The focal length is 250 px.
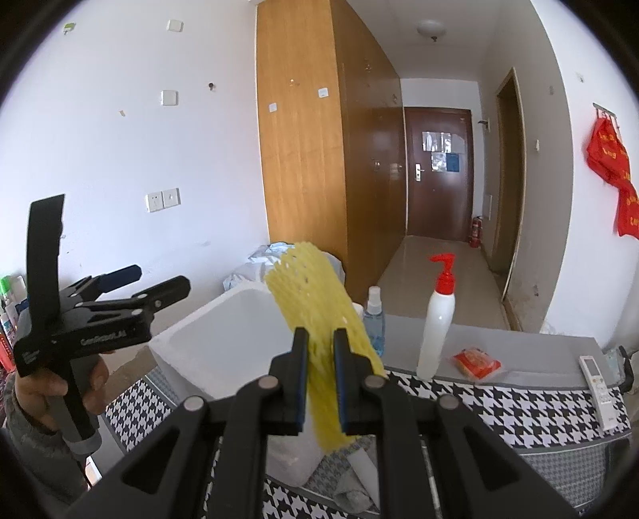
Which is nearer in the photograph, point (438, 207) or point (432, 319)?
point (432, 319)

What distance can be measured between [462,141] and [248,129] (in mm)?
3024

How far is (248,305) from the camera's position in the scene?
1.081ft

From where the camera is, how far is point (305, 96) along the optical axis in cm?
117.8

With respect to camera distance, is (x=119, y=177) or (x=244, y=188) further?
(x=244, y=188)

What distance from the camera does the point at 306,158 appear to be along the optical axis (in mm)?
1345

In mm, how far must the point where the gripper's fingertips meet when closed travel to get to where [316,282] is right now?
31

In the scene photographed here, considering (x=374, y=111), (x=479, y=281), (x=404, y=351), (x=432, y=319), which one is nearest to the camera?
(x=432, y=319)

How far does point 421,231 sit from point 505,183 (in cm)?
172.8

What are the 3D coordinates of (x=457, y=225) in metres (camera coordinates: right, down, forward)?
(2.067, -0.691, 3.234)

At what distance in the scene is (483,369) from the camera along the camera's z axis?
302 millimetres

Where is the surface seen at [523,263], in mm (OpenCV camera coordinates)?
(1511, -62, 1351)

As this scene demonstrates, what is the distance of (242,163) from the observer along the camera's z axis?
1350 mm

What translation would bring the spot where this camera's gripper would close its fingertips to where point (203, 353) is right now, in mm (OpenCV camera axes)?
(-141, 62, 131)

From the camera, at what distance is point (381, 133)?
1.910 meters

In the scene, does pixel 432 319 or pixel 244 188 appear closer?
pixel 432 319

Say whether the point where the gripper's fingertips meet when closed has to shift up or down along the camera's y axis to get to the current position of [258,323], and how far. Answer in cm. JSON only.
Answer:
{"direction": "down", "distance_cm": 3.8}

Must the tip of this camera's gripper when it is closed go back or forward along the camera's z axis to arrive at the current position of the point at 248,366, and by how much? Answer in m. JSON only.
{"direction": "forward", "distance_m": 0.202}

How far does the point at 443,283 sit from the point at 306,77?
1.449 metres

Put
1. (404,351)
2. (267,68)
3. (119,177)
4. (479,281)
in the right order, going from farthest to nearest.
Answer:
(479,281)
(267,68)
(119,177)
(404,351)

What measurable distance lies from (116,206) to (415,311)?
2.008 m

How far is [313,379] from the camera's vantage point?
0.343 feet

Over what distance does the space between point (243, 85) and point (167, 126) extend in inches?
25.15

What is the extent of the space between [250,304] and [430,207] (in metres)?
3.621

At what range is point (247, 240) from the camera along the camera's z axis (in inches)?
59.68

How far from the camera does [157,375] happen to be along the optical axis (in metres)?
0.360

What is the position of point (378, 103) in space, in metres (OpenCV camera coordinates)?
(0.532, -1.519, 1.787)
